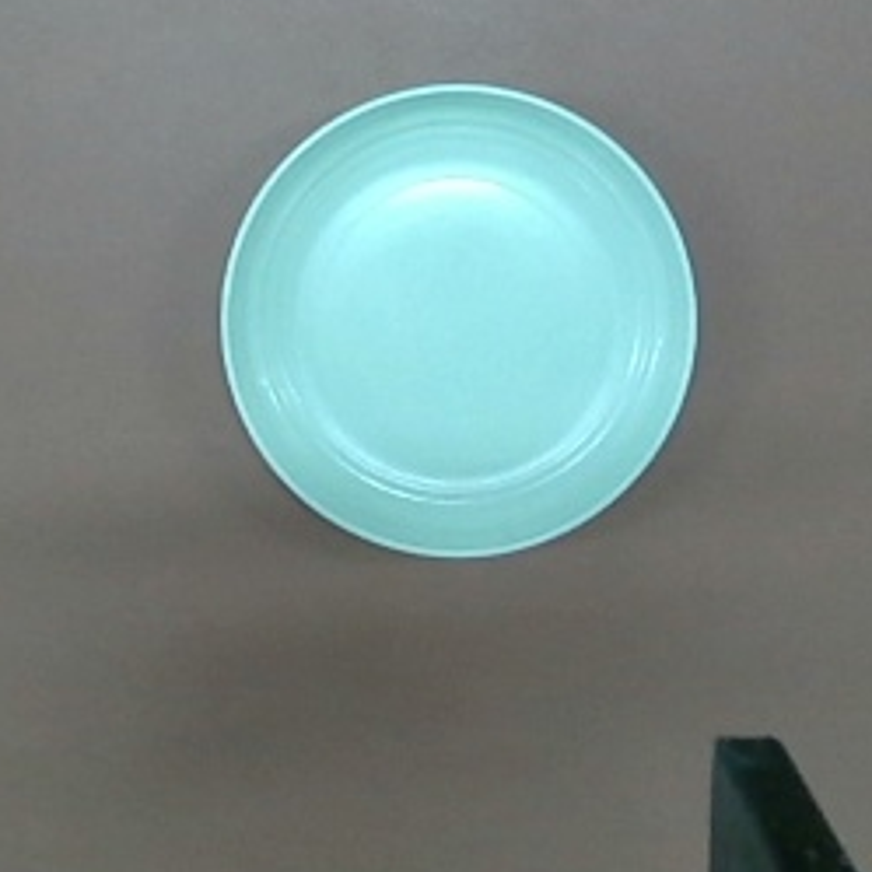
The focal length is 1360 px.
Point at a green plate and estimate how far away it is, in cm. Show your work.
Location: (464, 327)
Endpoints: (222, 320), (695, 320)
Apparent span = 695 - 222 = 473 px
True span ~ 19.7 cm
Distance from the camera = focal length * true span / apparent span = 1360 * 19.7 / 473 = 56.6 cm
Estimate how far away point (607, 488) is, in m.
0.572
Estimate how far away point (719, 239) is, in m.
0.589
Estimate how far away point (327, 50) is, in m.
0.583
